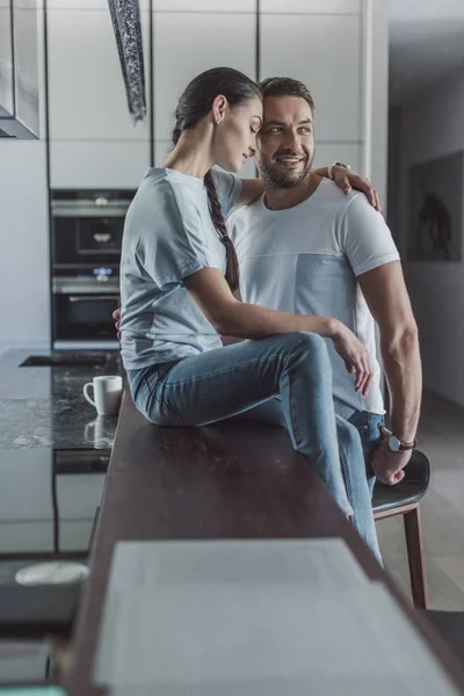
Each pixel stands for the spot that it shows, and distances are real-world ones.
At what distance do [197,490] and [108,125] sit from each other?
13.0 feet

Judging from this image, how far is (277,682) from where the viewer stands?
794 millimetres

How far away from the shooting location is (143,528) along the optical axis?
123 cm

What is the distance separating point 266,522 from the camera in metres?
1.25

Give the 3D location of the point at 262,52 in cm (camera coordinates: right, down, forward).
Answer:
(17, -163, 511)

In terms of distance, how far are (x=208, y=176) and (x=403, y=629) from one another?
1466mm

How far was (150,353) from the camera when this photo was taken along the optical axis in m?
1.86

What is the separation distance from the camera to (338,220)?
2.19 m

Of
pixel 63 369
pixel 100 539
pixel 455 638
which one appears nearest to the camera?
pixel 100 539

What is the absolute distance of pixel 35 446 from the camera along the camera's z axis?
6.80ft

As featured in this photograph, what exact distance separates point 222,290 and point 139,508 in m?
0.52

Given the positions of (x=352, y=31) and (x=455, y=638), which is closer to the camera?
(x=455, y=638)

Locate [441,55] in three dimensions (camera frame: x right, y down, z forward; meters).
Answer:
(1.56, -2.19, 6.91)

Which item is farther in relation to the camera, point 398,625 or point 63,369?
point 63,369

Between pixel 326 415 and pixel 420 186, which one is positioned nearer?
pixel 326 415

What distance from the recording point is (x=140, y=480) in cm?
148

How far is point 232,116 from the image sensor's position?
73.7 inches

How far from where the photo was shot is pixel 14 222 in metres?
5.07

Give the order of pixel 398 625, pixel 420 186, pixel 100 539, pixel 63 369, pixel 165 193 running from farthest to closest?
pixel 420 186
pixel 63 369
pixel 165 193
pixel 100 539
pixel 398 625

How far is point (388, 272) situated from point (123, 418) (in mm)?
677

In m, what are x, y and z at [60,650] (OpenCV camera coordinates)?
(-0.17, 0.30, 0.93)

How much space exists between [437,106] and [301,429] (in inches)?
270

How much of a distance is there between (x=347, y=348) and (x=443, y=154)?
20.8ft
